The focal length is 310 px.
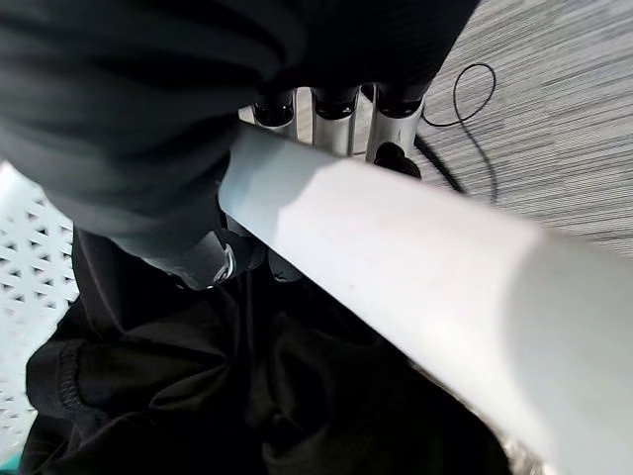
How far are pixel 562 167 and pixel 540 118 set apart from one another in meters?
0.131

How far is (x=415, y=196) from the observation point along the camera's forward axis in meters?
0.064

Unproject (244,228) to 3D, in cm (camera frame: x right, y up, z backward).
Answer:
(-1.7, 0.7, -9.2)

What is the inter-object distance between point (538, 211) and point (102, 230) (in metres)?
0.738

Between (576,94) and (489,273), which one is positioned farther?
(576,94)

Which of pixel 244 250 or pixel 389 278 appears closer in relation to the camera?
pixel 389 278

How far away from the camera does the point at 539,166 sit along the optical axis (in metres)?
0.625

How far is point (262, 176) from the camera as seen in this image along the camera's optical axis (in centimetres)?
8.1

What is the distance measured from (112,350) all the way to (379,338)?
0.101 metres

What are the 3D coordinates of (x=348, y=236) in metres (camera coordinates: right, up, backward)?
(0.011, 0.004, -0.069)

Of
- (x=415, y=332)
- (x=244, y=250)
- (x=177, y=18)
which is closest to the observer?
(x=177, y=18)

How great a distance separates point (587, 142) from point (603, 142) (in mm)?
24

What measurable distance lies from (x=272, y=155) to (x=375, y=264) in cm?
3.9

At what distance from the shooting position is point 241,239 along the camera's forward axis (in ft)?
0.314

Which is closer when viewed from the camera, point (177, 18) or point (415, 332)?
point (177, 18)

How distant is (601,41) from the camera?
62.3cm

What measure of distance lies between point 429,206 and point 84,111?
0.059m

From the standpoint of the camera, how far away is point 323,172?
7.3 centimetres

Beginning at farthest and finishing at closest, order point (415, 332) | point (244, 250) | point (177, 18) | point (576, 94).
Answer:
point (576, 94) > point (244, 250) > point (415, 332) > point (177, 18)

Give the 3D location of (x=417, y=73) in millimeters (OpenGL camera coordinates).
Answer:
(29, 45, -78)

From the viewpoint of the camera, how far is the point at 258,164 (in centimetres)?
8.2

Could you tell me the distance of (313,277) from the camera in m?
0.080

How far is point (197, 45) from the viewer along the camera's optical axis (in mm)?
45
